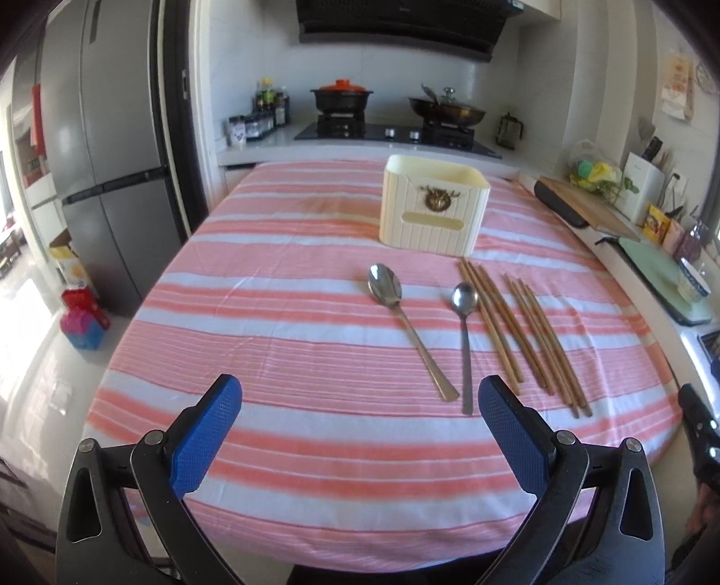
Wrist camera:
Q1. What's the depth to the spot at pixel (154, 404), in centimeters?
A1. 22.0 cm

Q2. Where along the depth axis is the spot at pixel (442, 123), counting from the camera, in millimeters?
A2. 920 mm

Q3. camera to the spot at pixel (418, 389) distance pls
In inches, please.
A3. 10.4 in

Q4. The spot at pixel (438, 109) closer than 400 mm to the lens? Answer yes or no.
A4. no

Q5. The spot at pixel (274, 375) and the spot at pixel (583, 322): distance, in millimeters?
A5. 448 mm

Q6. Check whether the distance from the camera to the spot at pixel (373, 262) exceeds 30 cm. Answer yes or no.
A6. yes

